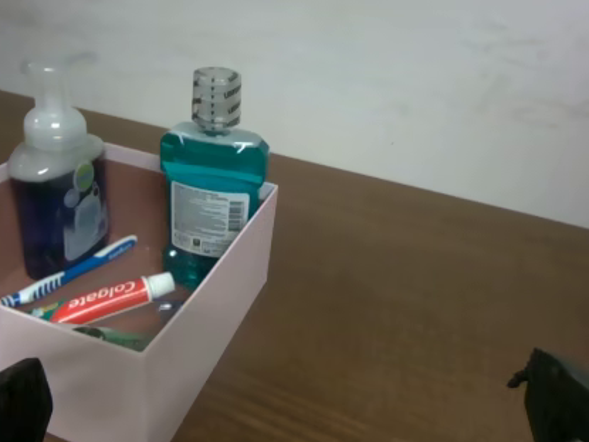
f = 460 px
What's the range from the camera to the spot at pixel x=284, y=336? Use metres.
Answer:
Its depth is about 0.346 m.
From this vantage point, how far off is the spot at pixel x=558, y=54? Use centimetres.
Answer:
Estimated at 50.3 cm.
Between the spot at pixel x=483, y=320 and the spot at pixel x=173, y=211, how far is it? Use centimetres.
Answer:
About 27.0 cm.
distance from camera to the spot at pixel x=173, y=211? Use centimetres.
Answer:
It's about 34.5 cm away.
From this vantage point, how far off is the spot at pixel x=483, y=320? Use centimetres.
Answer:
About 39.5 cm from the camera.
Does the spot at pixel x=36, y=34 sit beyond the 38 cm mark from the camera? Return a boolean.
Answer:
True
